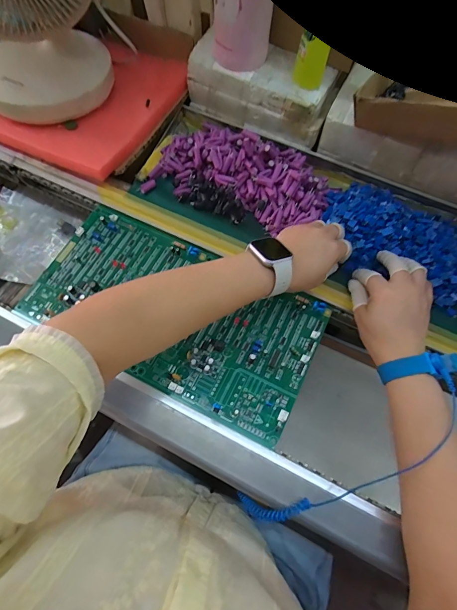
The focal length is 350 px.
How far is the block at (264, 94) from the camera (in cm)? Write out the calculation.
Opposite edges: (188, 62), (329, 109)
Physical size ≈ 23.6 cm
Size in the image = sqrt((329 - 188)^2 + (109 - 62)^2) = 149 px
Distance from the camera = focal length * physical size / size in the image = 350 * 23.6 / 149 = 55.4 cm
